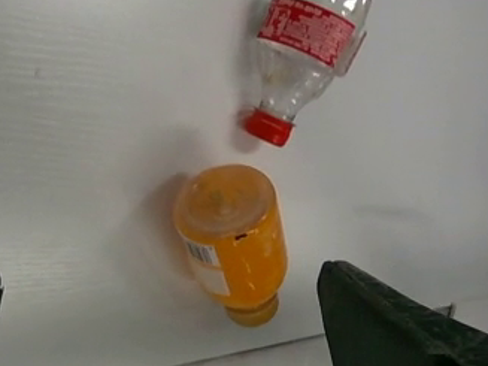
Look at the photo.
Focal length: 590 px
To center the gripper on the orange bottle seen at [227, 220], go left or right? Right, no doubt.
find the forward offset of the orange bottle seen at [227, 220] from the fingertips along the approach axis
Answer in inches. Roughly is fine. 5 in forward.
